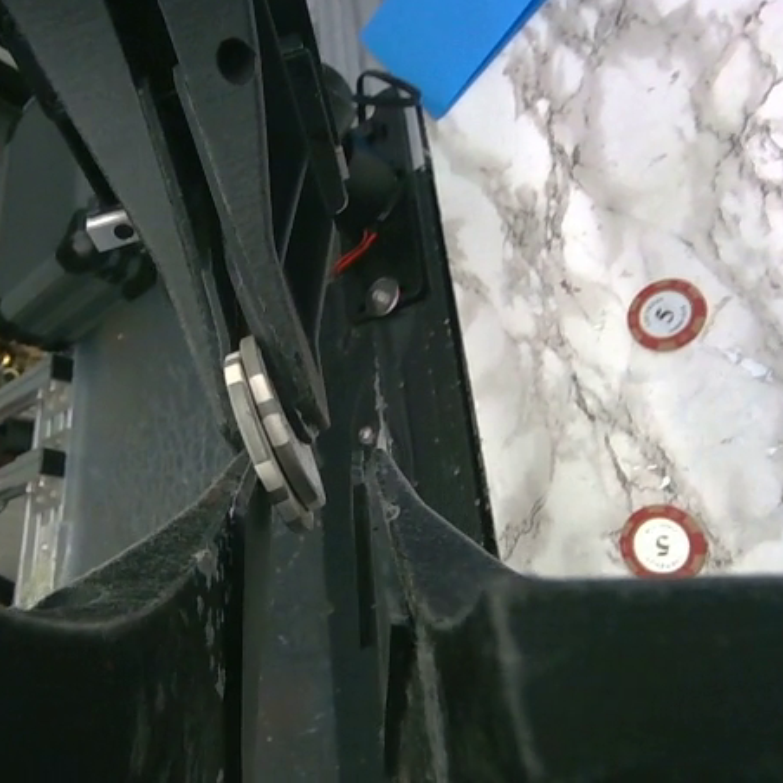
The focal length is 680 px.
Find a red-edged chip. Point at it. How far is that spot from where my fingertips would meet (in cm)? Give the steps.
Where the fingertips would meet: pixel (319, 461), depth ≈ 14.9 cm
Red-edged chip: pixel (666, 316), depth ≈ 36.0 cm
Ahead = object depth − fingertip depth = 36.0 − 14.9 = 21.1 cm
Right of the fingertips ≈ 17.6 cm
Down from the fingertips ≈ -4.9 cm
Total distance = √(ahead² + right² + down²) = √(21.1² + 17.6² + (-4.9)²) = 27.9 cm
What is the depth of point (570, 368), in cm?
39.1
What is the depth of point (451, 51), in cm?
52.2
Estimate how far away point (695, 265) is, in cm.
35.9
